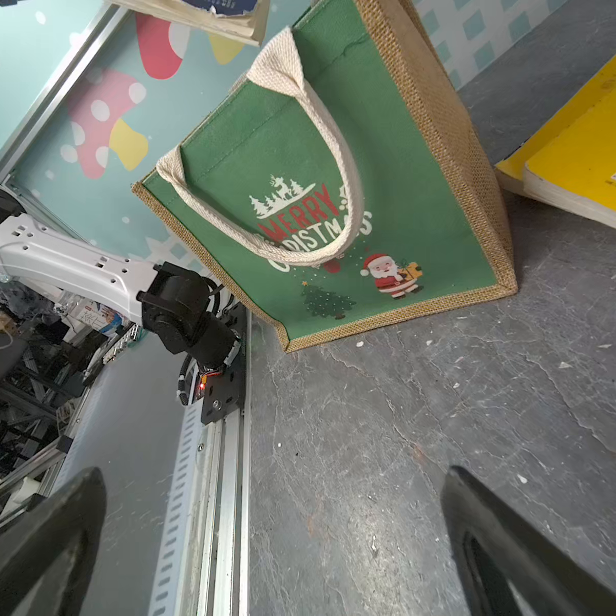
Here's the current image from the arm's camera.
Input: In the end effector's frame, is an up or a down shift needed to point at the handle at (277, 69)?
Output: Up.
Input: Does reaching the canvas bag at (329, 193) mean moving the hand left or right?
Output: Right.
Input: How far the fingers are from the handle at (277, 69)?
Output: 21.7 cm.
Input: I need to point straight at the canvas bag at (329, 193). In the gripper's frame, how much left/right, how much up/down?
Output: 4.0 cm right / 3.5 cm up.
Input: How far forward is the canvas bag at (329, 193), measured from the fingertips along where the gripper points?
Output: 21.2 cm.
